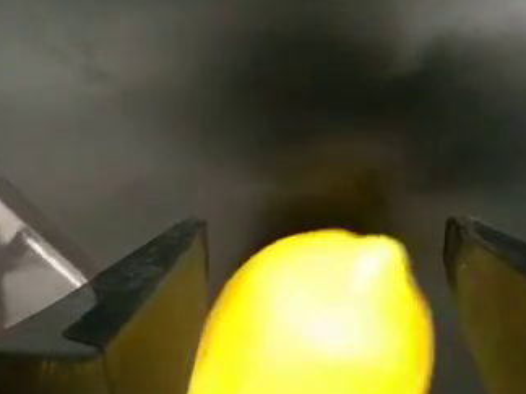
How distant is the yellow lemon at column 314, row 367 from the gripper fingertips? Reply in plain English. Right now, the yellow lemon at column 314, row 367 is 1.0 in from the gripper tips.
